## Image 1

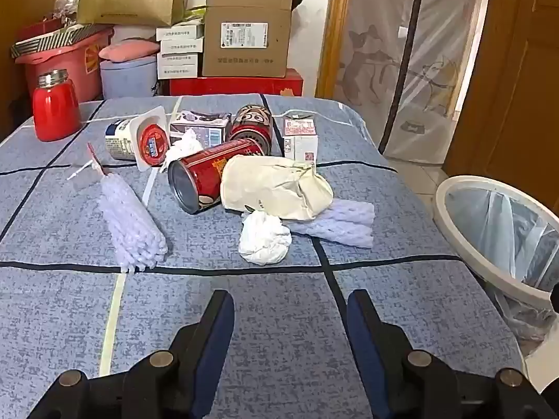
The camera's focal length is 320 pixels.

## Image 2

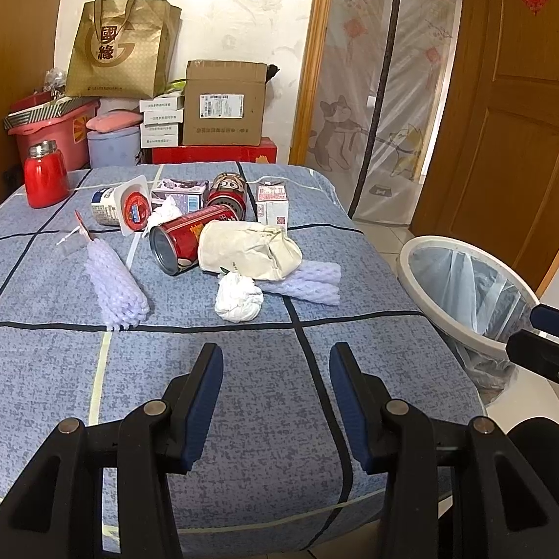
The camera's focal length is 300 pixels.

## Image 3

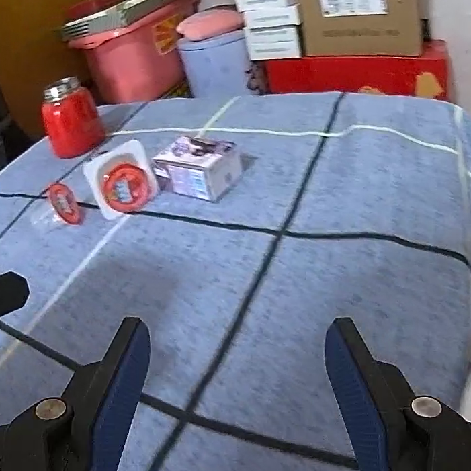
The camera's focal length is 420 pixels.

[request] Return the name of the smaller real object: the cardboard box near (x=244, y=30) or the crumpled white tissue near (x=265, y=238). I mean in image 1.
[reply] the crumpled white tissue
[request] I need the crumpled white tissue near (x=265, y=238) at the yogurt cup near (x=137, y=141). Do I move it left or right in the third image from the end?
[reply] left
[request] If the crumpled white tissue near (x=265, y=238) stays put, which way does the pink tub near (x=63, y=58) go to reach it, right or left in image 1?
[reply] right
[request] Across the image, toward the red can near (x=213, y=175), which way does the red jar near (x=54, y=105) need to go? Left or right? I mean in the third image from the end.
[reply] right
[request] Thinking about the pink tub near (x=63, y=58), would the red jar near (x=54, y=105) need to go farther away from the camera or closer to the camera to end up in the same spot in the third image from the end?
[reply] farther
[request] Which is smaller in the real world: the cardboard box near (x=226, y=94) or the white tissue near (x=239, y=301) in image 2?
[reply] the white tissue
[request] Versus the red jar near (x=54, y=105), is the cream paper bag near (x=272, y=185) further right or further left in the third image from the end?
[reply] right
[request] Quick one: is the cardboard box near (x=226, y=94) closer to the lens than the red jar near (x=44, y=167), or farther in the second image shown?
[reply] farther
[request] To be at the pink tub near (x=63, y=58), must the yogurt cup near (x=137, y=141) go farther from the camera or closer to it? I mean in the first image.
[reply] farther
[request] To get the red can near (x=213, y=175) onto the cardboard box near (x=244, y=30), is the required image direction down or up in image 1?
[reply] up
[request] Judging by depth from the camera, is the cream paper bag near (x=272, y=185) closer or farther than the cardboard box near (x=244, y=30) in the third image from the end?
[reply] closer
